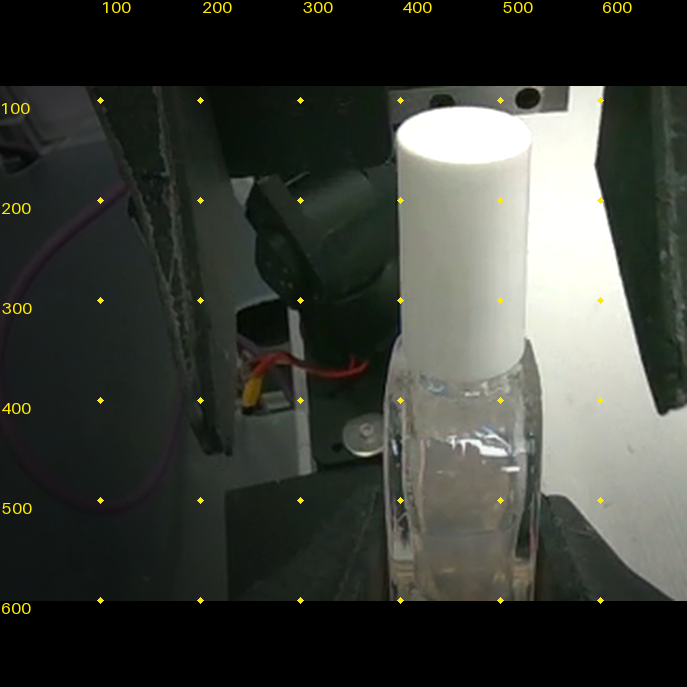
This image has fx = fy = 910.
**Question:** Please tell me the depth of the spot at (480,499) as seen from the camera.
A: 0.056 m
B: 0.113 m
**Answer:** B

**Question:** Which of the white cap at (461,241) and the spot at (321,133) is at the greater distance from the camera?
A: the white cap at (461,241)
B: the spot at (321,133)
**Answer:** B

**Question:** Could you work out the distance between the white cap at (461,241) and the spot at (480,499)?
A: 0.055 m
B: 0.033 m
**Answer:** B

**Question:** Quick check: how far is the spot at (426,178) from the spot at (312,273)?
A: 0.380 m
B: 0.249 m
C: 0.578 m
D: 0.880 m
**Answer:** A

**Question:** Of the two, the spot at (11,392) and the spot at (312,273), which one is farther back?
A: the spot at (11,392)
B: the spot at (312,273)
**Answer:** A

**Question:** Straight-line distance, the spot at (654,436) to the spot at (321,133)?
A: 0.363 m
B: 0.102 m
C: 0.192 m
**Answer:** A

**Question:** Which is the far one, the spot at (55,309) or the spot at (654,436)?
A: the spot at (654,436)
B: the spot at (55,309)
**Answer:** B

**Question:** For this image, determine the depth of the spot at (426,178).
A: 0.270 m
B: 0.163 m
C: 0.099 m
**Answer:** C

